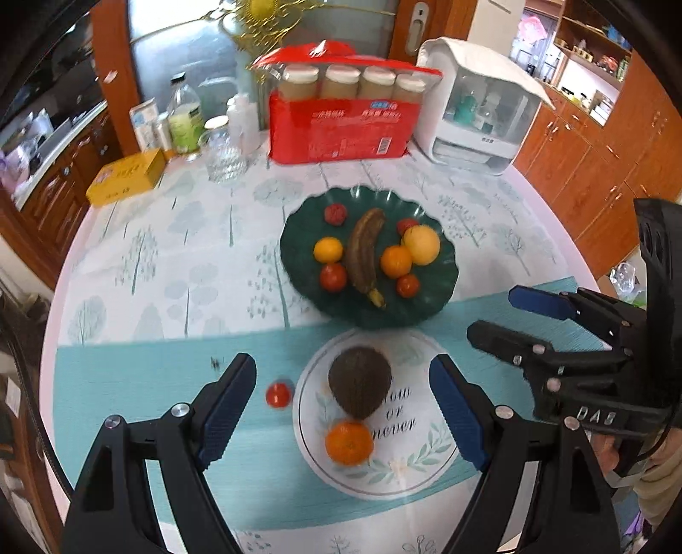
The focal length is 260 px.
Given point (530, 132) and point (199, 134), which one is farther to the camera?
point (530, 132)

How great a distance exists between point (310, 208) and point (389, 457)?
338 millimetres

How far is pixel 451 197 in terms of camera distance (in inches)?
18.00

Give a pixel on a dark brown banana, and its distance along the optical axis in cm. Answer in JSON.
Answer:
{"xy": [362, 254], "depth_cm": 31.0}

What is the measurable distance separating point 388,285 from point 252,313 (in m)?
0.172

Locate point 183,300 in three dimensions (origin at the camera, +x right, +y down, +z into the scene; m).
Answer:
(-0.202, 0.015, 0.297)

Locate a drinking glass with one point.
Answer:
(222, 155)

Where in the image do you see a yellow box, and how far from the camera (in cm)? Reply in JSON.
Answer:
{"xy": [126, 176], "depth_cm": 35.5}

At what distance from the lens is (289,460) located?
8.76 inches

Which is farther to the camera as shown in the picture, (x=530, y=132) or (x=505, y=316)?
(x=530, y=132)

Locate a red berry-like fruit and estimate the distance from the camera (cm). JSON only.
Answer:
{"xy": [335, 213], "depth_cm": 35.9}

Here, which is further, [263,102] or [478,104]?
[263,102]

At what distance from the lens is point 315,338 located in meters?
0.294

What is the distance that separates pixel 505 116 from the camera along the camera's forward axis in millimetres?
398

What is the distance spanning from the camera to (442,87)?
1.204 ft

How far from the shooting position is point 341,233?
1.206 feet

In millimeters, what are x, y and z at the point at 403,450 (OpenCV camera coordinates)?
(68, 174, 238)

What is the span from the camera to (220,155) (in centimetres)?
37.8

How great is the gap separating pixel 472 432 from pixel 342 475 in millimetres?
213

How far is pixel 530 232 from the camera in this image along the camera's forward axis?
446mm

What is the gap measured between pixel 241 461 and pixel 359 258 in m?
0.265

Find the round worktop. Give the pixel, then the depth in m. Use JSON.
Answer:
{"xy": [178, 255], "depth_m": 0.330}

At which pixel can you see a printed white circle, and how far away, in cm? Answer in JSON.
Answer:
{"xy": [408, 447], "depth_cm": 23.9}
